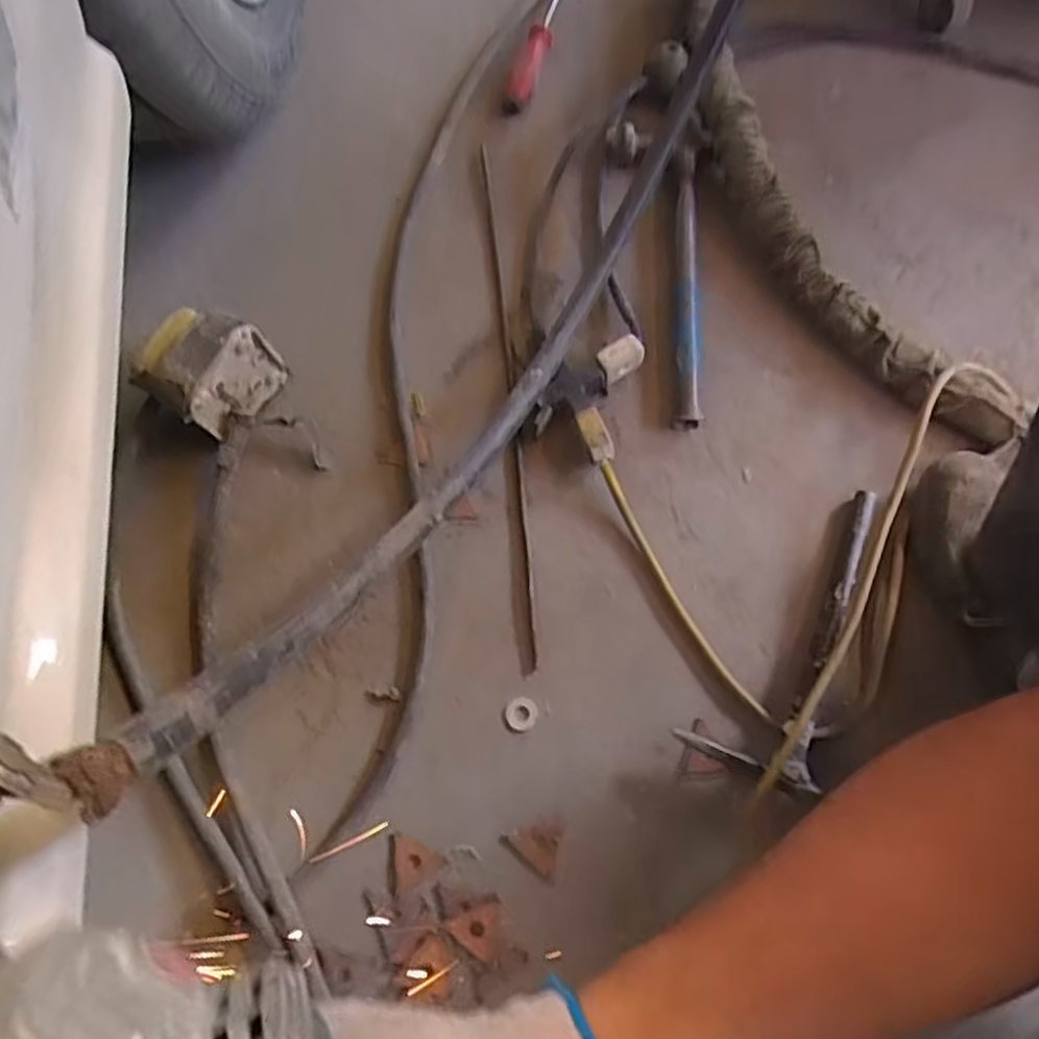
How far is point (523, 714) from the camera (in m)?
0.561
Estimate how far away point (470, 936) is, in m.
0.518
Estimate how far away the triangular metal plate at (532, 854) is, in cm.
53.4
